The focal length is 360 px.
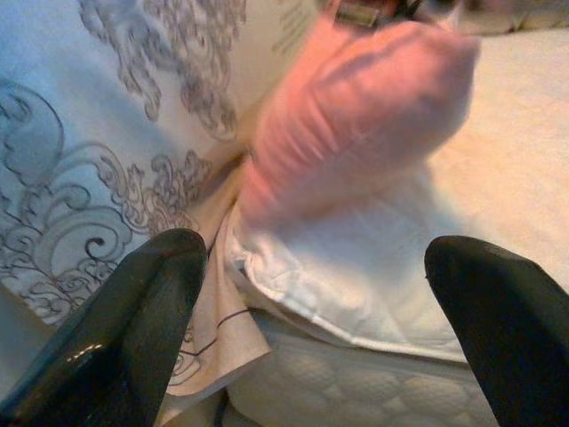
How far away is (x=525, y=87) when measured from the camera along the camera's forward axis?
67.2 centimetres

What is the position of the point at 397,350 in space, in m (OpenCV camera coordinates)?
(0.116, 0.144, 0.380)

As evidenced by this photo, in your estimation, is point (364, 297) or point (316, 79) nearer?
point (316, 79)

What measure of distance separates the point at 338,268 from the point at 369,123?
16.8 centimetres

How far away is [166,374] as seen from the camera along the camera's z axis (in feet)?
0.26

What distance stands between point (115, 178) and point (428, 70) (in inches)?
10.45

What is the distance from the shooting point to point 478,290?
0.08 metres

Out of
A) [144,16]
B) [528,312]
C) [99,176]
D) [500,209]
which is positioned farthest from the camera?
[500,209]

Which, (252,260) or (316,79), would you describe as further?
(252,260)

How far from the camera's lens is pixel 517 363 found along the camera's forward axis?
2.63 inches

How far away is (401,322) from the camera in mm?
380

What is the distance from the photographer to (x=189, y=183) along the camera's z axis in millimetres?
423

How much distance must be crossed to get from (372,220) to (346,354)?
15.6 cm

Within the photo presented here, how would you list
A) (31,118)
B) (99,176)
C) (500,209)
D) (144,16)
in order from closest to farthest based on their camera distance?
(31,118), (99,176), (144,16), (500,209)

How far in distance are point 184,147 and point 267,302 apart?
0.641ft

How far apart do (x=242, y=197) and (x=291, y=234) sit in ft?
0.23

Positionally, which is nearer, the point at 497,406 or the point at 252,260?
the point at 497,406

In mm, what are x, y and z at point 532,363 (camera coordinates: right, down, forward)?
(43, 26, 64)

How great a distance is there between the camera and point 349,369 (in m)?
0.41

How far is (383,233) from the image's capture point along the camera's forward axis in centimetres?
42.0

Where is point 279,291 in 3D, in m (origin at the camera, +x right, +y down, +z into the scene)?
(-0.009, 0.081, 0.374)

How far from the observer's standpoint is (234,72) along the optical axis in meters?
0.57

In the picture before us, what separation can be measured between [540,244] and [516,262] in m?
0.41
